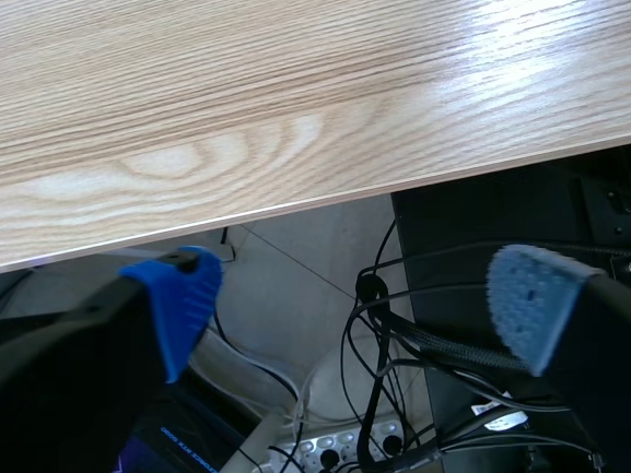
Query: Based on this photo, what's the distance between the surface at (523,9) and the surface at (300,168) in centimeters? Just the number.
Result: 10.5
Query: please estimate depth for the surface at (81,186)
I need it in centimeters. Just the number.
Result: 18.8
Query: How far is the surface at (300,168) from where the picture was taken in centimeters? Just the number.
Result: 17.3
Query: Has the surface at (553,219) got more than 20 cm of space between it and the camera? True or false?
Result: True.
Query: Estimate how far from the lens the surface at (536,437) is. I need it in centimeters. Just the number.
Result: 33.2
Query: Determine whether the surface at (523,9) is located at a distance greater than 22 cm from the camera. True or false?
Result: False.
